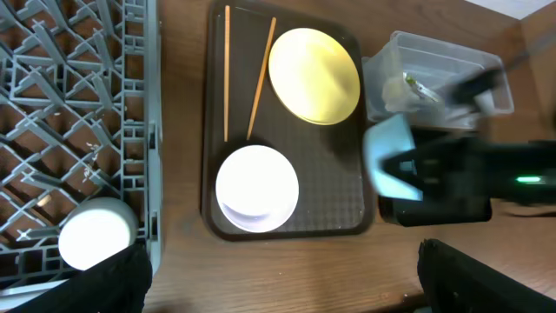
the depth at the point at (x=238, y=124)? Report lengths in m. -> around 0.45 meters
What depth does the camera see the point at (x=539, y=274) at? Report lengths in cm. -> around 67 centimeters
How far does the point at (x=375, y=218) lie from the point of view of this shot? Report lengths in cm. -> around 52 centimeters
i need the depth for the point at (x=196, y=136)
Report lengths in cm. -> around 42 centimeters
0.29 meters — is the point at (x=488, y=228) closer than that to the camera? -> no
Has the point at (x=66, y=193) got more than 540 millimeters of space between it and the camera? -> no
